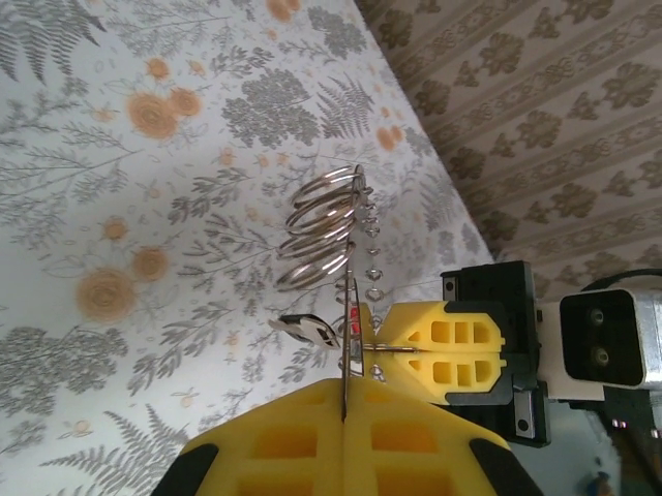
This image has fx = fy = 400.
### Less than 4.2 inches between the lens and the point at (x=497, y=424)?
No.

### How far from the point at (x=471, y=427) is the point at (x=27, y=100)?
15.0 inches.

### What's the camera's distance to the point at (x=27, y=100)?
12.0 inches.

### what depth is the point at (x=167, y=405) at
12.3 inches.

